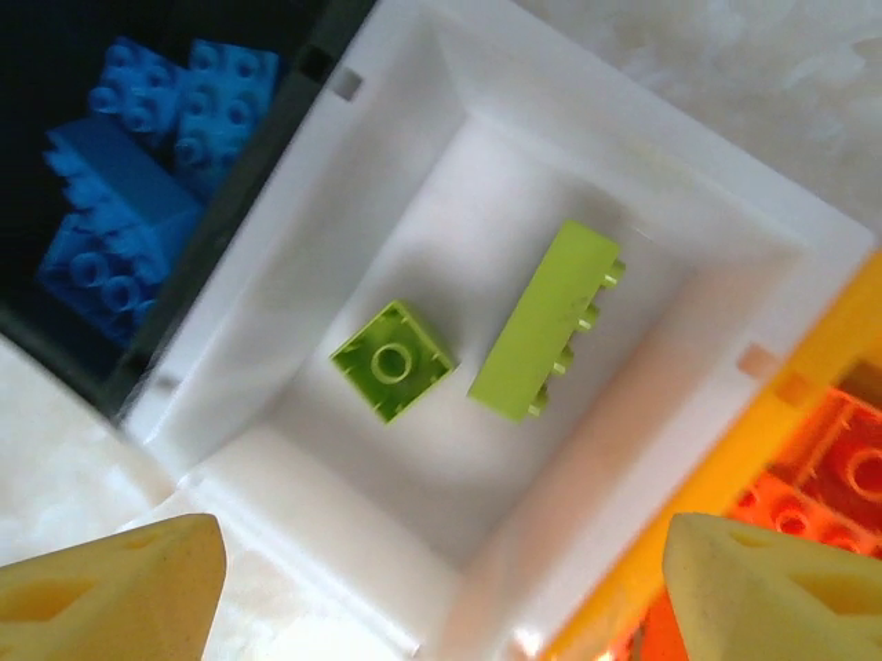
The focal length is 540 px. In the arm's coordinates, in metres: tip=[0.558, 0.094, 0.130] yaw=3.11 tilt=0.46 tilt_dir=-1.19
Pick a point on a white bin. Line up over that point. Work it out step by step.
White bin: pixel (455, 81)
Where the gripper would land: (500, 420)
Offset right in the picture ≈ -0.009 m
Offset up in the picture ≈ 0.110 m
Picture right, in the arm's axes = (cos(yaw), sin(yaw)) = (cos(3.11), sin(3.11)) = (-1.000, 0.032)
Picture up, in the arm's axes = (-sin(yaw), cos(yaw)) = (-0.032, -1.000)
Move = offset right × picture right + offset up × picture up = -0.009 × (-1.000, 0.032) + 0.110 × (-0.032, -1.000) = (0.005, -0.110) m
Target = tip + move = (0.558, 0.094) + (0.005, -0.110) = (0.563, -0.016) m
Distance to move = √(0.005² + (-0.110)²) = 0.110 m
Lined up before moving (within 0.02 m)? 0.110 ≥ 0.02, so no
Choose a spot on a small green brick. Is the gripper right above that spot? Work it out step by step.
Small green brick: pixel (393, 361)
Where the gripper would land: (500, 420)
Offset right in the picture ≈ -0.035 m
Offset up in the picture ≈ 0.024 m
Picture right, in the arm's axes = (cos(yaw), sin(yaw)) = (cos(3.11), sin(3.11)) = (-1.000, 0.032)
Picture up, in the arm's axes = (-sin(yaw), cos(yaw)) = (-0.032, -1.000)
Move = offset right × picture right + offset up × picture up = -0.035 × (-1.000, 0.032) + 0.024 × (-0.032, -1.000) = (0.034, -0.025) m
Target = tip + move = (0.558, 0.094) + (0.034, -0.025) = (0.592, 0.069) m
Distance to move = √(0.034² + (-0.025)²) = 0.042 m
Lined up (within 0.02 m)? 0.042 ≥ 0.02, so no
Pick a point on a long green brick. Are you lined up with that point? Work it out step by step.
Long green brick: pixel (543, 321)
Where the gripper would land: (500, 420)
Offset right in the picture ≈ 0.017 m
Offset up in the picture ≈ 0.038 m
Picture right, in the arm's axes = (cos(yaw), sin(yaw)) = (cos(3.11), sin(3.11)) = (-1.000, 0.032)
Picture up, in the arm's axes = (-sin(yaw), cos(yaw)) = (-0.032, -1.000)
Move = offset right × picture right + offset up × picture up = 0.017 × (-1.000, 0.032) + 0.038 × (-0.032, -1.000) = (-0.018, -0.037) m
Target = tip + move = (0.558, 0.094) + (-0.018, -0.037) = (0.540, 0.057) m
Distance to move = √((-0.018)² + (-0.037)²) = 0.041 m
Lined up (within 0.02 m)? 0.041 ≥ 0.02, so no
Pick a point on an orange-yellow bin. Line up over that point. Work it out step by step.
Orange-yellow bin: pixel (717, 467)
Where the gripper would land: (500, 420)
Offset right in the picture ≈ 0.055 m
Offset up in the picture ≈ 0.005 m (measured in the arm's xy plane; from this camera angle, the point appears below the landing spot)
Picture right, in the arm's axes = (cos(yaw), sin(yaw)) = (cos(3.11), sin(3.11)) = (-1.000, 0.032)
Picture up, in the arm's axes = (-sin(yaw), cos(yaw)) = (-0.032, -1.000)
Move = offset right × picture right + offset up × picture up = 0.055 × (-1.000, 0.032) + 0.005 × (-0.032, -1.000) = (-0.055, -0.003) m
Target = tip + move = (0.558, 0.094) + (-0.055, -0.003) = (0.503, 0.091) m
Distance to move = √((-0.055)² + (-0.003)²) = 0.055 m
Lined up before moving (within 0.02 m)? 0.055 ≥ 0.02, so no
